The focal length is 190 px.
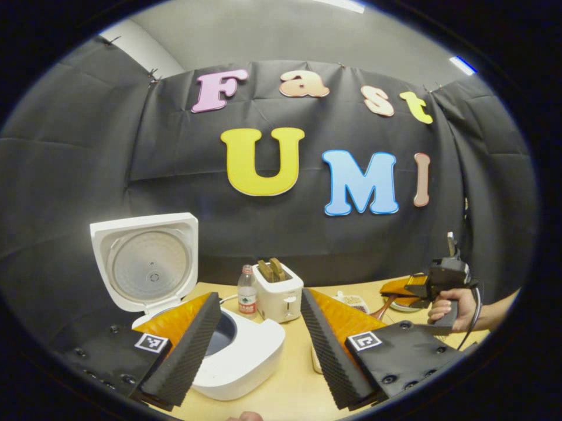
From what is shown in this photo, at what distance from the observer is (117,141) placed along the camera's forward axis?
572 mm

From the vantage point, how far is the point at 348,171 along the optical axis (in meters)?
0.77

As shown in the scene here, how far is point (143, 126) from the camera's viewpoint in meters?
0.70

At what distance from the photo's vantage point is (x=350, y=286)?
79.3cm

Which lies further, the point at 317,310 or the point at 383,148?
the point at 383,148

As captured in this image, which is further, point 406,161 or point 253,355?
point 406,161

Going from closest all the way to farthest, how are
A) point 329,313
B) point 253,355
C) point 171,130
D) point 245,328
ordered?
point 329,313, point 253,355, point 245,328, point 171,130

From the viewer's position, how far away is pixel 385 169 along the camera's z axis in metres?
0.77

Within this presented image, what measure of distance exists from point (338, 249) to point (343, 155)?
47.7 cm

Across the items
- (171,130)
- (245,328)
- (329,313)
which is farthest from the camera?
(171,130)

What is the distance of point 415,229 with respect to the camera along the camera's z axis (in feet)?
2.59

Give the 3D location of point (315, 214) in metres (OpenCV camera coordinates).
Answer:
(0.148, 0.018, 0.795)

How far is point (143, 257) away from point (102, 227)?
0.406ft

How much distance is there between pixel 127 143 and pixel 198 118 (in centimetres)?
39.7

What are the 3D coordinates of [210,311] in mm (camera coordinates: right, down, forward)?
(-49, 83, 110)

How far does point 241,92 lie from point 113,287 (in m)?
1.00

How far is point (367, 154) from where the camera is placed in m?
0.77

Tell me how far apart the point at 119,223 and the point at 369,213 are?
2.907ft

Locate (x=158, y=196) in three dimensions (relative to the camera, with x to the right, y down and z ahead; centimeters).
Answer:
(-57.1, -7.8, 74.2)

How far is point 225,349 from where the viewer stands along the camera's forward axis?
0.23 m

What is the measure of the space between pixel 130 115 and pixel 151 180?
455 millimetres

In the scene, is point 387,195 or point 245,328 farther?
point 387,195

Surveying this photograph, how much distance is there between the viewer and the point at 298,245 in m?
0.81
